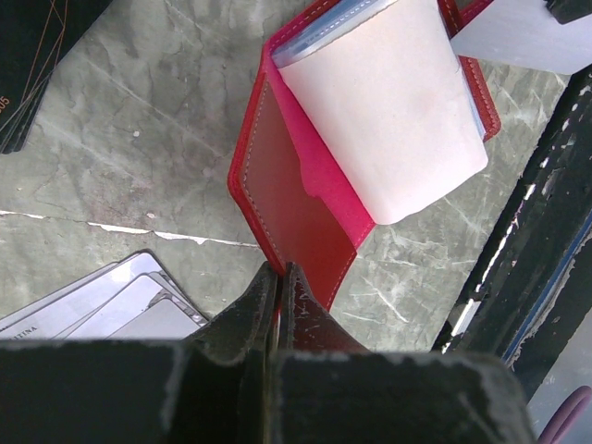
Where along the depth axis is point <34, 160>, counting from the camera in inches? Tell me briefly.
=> Looks like 6.1 inches.
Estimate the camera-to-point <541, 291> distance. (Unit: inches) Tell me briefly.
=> Close to 11.0 inches.
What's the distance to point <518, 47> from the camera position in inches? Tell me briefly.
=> Roughly 6.6 inches.
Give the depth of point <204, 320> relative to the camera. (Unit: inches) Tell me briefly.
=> Around 8.1 inches.
